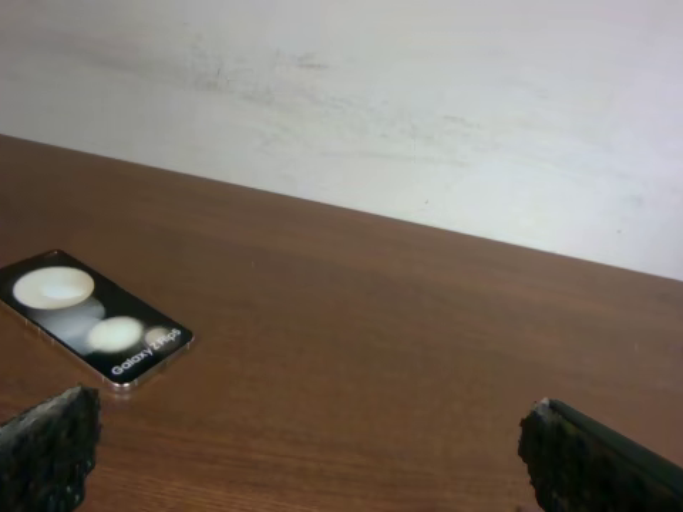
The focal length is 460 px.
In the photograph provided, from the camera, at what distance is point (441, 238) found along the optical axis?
2.023 feet

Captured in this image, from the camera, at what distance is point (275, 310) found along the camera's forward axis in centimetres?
40.3

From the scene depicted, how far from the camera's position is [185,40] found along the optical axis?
53.3 centimetres

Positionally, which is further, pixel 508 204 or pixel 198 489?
pixel 508 204

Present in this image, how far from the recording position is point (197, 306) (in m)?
0.384

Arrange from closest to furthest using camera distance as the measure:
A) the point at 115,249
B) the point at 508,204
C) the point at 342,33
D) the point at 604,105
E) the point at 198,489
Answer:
the point at 198,489 → the point at 115,249 → the point at 342,33 → the point at 604,105 → the point at 508,204

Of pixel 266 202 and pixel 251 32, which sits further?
pixel 266 202

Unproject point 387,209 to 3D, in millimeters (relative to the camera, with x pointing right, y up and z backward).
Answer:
(62, 63, -634)

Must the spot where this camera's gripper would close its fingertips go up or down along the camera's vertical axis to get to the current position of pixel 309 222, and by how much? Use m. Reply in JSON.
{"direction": "up", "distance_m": 0.075}

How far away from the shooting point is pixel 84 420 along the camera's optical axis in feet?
0.288

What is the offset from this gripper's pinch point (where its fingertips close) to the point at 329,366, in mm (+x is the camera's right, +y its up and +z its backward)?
(-4, -52, -264)

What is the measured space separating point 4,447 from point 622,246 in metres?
0.733

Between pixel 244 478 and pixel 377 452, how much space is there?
0.288 ft

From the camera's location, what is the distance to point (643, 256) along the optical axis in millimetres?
660

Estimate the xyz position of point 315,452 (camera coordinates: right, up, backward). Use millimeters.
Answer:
(-17, -124, -288)

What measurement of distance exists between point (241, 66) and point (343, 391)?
0.405m

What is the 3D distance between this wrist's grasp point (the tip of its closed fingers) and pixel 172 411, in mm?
229

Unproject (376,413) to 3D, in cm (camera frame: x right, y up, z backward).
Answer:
(2.4, -11.2, -32.9)

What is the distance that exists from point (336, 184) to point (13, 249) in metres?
0.372

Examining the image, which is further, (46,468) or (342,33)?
(342,33)

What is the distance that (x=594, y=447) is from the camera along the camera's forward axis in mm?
79

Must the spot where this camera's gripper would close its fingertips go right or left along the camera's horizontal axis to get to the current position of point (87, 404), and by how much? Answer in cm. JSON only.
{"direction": "left", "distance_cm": 4.5}

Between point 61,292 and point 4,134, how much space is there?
386 mm

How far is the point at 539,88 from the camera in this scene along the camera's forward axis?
554 mm

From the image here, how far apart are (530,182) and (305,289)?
0.350 metres

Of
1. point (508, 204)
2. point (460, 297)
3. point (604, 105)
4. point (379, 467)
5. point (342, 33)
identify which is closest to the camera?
point (379, 467)

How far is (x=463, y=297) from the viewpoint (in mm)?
497
